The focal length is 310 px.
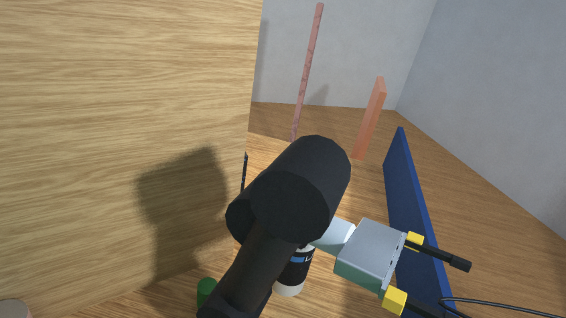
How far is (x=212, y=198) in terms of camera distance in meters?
0.654

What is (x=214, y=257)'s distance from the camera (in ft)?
2.502

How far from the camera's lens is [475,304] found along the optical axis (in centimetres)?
155.4

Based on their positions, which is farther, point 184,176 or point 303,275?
point 303,275

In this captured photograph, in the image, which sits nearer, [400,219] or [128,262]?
[128,262]

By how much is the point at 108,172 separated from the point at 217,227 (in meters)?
0.285

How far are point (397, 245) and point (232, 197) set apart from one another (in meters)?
0.392

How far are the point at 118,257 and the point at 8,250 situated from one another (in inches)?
6.68

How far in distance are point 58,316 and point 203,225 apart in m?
0.318

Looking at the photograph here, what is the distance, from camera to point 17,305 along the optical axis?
50.1cm

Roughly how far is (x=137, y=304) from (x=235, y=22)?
59.7 centimetres

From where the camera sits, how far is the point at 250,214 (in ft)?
1.369

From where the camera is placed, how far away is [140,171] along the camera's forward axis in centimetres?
52.8

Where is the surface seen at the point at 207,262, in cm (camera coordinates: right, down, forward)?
(-18.8, 25.7, 75.6)

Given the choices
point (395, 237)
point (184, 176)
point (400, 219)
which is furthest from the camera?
point (400, 219)

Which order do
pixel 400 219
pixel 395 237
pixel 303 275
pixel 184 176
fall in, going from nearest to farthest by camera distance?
pixel 395 237 < pixel 184 176 < pixel 303 275 < pixel 400 219

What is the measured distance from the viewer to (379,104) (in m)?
1.823

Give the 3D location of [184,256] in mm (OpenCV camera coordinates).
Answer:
(-227, 226, 701)

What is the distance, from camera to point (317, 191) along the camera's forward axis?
30.7cm

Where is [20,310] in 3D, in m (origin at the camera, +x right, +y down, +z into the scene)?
(-0.428, 0.248, 0.495)

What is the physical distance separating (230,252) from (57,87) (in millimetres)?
536

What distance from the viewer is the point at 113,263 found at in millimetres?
599
